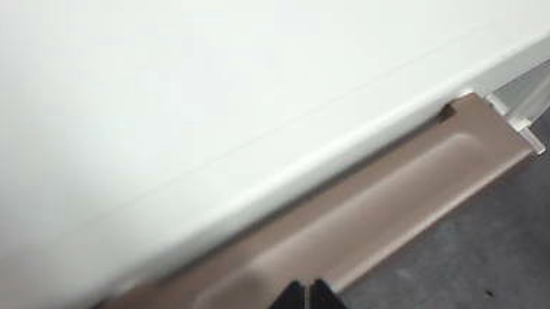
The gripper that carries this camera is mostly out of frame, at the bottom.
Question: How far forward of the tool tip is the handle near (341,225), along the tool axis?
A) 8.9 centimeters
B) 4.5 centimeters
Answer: B)

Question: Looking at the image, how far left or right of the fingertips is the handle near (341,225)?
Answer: right 0.8 centimeters

